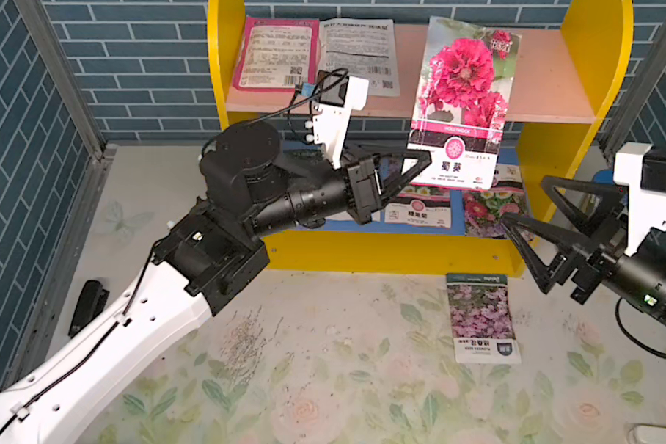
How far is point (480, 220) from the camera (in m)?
0.92
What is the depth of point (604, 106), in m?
0.69
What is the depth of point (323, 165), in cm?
53.7
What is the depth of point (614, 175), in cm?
45.3
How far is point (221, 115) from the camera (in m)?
0.73
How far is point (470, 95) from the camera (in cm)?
57.6
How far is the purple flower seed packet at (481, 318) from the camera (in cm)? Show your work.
Opposite edges: (450, 322), (512, 315)
Real size ≈ 11.0 cm
Size in the image = √((512 − 450)² + (322 − 315)²) = 62 px
Focal length ≈ 540 px
Distance = focal length × real size / size in the image = 540 × 11.0 / 62 = 95.8 cm
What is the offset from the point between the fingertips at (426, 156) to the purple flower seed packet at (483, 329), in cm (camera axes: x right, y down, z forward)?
16.2, 27.8, 36.7
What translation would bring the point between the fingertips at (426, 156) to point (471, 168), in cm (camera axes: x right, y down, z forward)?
5.4, 1.2, 2.1
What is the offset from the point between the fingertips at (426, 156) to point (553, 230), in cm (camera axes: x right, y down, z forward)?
9.3, 7.1, -10.3
